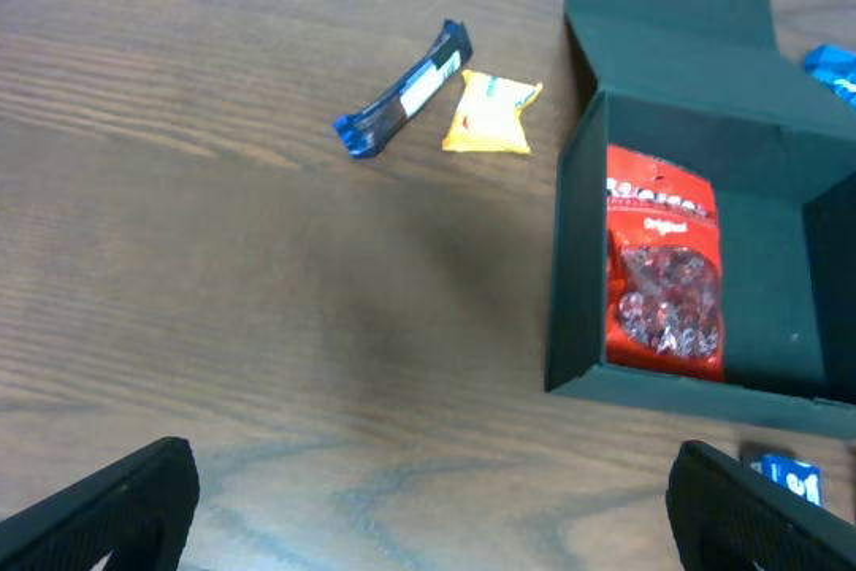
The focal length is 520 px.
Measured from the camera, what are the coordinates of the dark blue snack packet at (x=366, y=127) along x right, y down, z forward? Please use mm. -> (-43, -110, 358)
